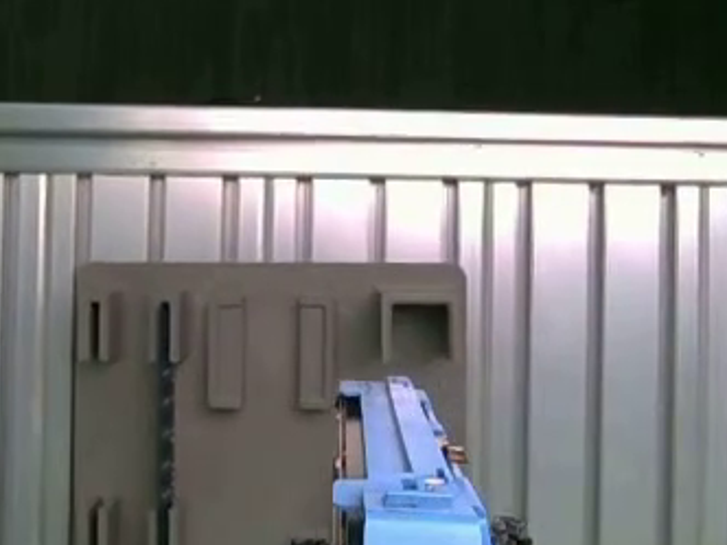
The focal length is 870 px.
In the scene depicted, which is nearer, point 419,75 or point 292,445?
point 292,445

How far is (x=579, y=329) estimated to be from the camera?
47.6 cm

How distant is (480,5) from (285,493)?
1002 millimetres

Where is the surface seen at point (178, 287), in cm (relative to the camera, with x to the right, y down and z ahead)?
(-9.7, 0.8, 45.7)

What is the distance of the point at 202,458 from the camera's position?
46.2cm

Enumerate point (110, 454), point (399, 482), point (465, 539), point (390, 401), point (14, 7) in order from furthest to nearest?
point (14, 7) → point (110, 454) → point (390, 401) → point (399, 482) → point (465, 539)

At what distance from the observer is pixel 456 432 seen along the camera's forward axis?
0.470 meters

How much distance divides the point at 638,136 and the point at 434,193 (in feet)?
0.379

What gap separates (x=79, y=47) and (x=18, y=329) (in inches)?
36.51

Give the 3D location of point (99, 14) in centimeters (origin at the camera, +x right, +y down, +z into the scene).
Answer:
(-39.9, -39.0, 127.8)

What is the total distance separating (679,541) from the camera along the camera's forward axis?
0.482m

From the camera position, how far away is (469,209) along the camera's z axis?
1.546 ft

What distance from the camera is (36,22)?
4.187 ft

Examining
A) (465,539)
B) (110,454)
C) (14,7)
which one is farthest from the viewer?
(14,7)

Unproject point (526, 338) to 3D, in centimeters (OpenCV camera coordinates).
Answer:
(8.8, 3.5, 47.5)

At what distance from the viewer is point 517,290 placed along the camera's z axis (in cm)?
47.4

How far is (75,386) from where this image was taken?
46.1cm

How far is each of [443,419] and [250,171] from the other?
0.168 meters

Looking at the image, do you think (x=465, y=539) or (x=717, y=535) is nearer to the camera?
(x=465, y=539)

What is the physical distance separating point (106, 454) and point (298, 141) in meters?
0.195

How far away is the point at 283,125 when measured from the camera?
1.524 feet

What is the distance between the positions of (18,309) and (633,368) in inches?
13.17

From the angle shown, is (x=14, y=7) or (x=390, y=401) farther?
(x=14, y=7)
